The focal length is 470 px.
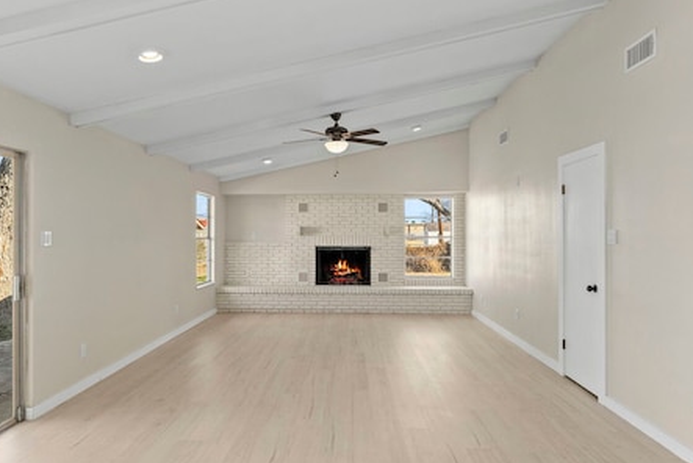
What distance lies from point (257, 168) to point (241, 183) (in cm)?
61

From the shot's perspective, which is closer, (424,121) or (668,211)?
(668,211)

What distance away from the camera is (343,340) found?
605 cm

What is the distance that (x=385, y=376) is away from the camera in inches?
176

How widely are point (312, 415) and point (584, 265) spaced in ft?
8.51

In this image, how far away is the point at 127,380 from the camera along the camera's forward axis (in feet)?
13.9

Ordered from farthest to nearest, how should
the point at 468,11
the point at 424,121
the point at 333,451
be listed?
the point at 424,121 > the point at 468,11 > the point at 333,451

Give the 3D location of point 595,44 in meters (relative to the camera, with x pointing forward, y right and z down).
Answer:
(3.91, 2.01, -1.51)

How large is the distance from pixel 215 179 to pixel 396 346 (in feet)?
14.4

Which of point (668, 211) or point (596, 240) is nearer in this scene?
point (668, 211)

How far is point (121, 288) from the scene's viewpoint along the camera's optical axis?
15.3ft

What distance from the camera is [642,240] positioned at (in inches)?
128

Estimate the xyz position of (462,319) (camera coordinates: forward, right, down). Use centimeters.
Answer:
(757, 184, 142)

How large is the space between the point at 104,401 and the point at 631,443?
3827 mm

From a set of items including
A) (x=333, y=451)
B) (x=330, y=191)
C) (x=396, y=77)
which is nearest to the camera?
(x=333, y=451)

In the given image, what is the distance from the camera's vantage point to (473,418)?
11.2ft

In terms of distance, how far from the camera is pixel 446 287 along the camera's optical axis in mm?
8505

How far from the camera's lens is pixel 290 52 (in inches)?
135

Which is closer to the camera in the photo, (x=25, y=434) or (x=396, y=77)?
(x=25, y=434)

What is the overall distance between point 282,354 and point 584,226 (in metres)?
3.34

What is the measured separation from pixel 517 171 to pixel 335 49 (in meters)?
3.21

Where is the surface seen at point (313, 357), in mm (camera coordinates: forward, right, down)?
(5159, -370, 1397)

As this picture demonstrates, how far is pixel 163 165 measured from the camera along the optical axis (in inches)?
227
